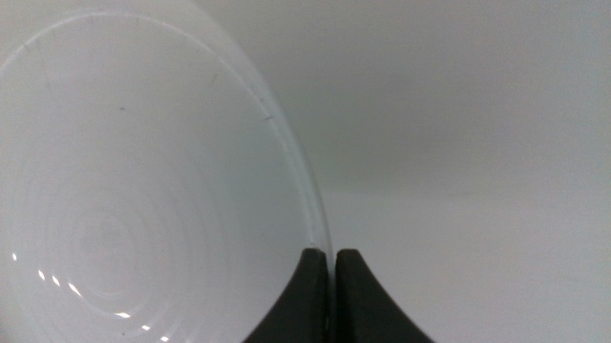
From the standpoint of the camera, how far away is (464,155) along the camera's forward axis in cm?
23.4

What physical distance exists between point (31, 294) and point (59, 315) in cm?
1.2

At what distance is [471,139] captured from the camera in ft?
0.765

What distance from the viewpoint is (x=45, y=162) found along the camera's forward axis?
0.439 feet

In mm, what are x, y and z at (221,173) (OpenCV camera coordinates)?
(-24, 1, 124)

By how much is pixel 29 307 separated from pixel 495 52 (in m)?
0.240

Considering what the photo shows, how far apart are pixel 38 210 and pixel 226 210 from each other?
63mm

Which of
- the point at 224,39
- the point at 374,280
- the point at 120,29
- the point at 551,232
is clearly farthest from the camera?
the point at 224,39

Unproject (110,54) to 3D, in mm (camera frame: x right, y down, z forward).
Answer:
(-56, -33, 124)

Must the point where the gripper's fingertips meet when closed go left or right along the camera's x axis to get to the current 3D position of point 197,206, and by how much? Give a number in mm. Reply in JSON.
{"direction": "left", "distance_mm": 38}

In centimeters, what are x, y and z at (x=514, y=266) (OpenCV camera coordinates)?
(11.1, 5.1, 23.2)

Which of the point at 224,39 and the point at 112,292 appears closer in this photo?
the point at 112,292

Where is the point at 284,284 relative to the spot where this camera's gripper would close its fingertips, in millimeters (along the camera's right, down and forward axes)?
(-13, 2, 8)

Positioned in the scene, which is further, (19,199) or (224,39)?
(224,39)

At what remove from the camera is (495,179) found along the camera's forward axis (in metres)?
0.231

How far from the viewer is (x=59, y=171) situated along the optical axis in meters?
0.134

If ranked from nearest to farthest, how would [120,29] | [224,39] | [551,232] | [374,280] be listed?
[374,280]
[120,29]
[551,232]
[224,39]

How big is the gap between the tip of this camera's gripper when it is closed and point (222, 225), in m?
0.035

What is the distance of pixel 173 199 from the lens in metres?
0.128

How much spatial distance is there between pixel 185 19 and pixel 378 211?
17.2 cm

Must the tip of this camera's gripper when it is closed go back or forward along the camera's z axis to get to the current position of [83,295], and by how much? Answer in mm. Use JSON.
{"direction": "forward", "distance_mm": 21}

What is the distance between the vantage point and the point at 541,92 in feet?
0.737

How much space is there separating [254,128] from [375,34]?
0.146 metres

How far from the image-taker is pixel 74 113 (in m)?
0.129

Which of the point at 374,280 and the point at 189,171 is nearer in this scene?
the point at 374,280

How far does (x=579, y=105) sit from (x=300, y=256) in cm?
18.0

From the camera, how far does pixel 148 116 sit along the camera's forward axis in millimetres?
125
